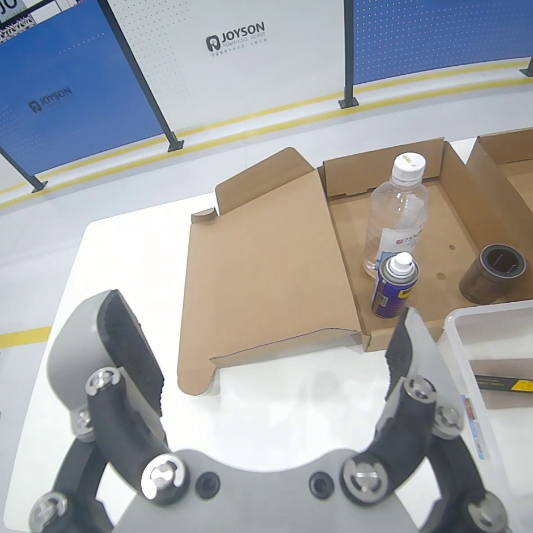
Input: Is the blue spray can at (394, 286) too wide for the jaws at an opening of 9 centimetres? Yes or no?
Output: no
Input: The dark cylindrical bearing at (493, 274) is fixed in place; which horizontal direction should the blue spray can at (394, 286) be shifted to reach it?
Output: right
